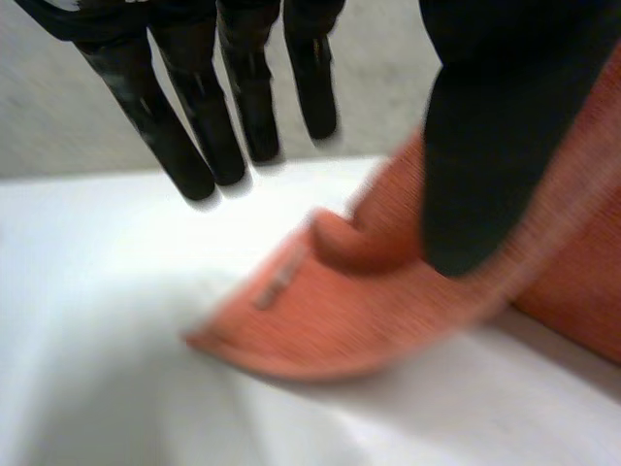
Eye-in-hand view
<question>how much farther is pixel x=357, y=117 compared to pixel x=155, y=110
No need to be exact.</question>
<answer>The depth gap between pixel x=155, y=110 and the farther pixel x=357, y=117 is 62 cm.</answer>
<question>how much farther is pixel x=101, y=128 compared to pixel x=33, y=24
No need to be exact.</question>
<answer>The depth gap between pixel x=33, y=24 and the farther pixel x=101, y=128 is 8 cm.</answer>
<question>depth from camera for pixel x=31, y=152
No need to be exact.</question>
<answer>The camera is separated from pixel x=31, y=152 by 52 cm.</answer>
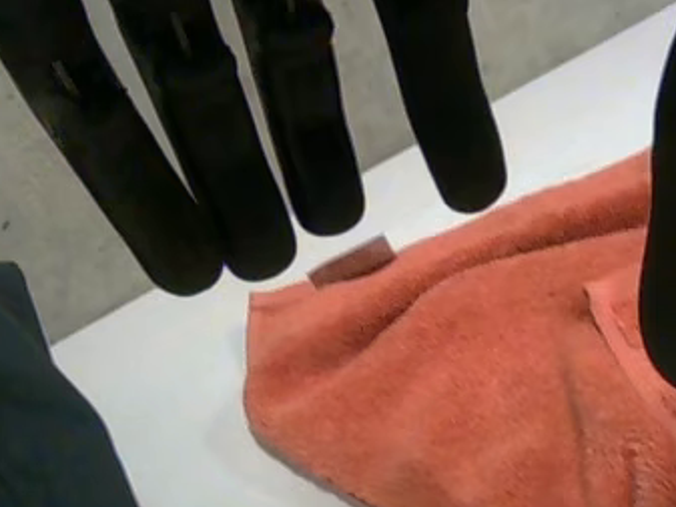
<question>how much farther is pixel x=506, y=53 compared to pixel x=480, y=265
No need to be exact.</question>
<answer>The depth gap between pixel x=480, y=265 and the farther pixel x=506, y=53 is 40 cm.</answer>
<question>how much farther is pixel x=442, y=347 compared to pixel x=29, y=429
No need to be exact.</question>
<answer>The depth gap between pixel x=29, y=429 and the farther pixel x=442, y=347 is 5 cm.</answer>
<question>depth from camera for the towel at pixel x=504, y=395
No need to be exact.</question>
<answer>The camera is separated from the towel at pixel x=504, y=395 by 30 cm.</answer>
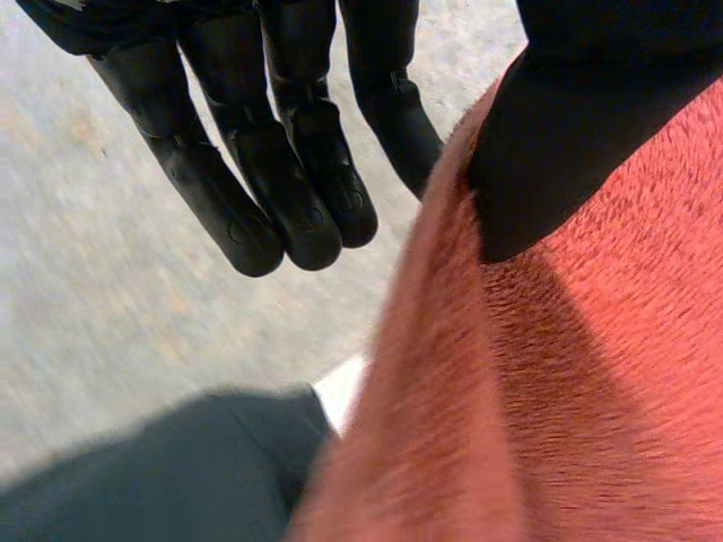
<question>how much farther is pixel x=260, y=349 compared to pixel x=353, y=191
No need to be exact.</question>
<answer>The depth gap between pixel x=353, y=191 and the farther pixel x=260, y=349 is 44 cm.</answer>
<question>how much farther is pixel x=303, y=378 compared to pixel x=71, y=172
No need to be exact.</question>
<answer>The depth gap between pixel x=71, y=172 and the farther pixel x=303, y=378 is 10 cm.</answer>
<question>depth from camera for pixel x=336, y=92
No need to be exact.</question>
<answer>The camera is separated from pixel x=336, y=92 by 57 cm.</answer>
